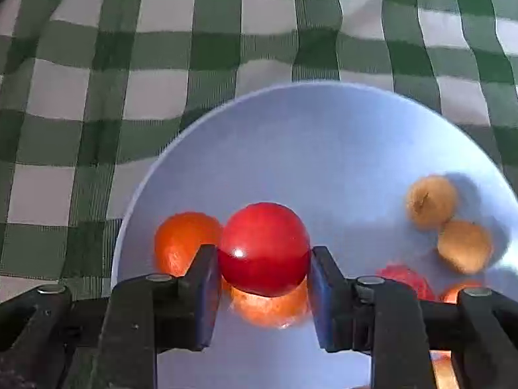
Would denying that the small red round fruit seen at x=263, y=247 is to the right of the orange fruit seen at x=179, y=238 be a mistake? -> yes
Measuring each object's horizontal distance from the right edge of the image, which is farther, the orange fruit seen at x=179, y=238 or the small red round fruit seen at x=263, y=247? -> the orange fruit
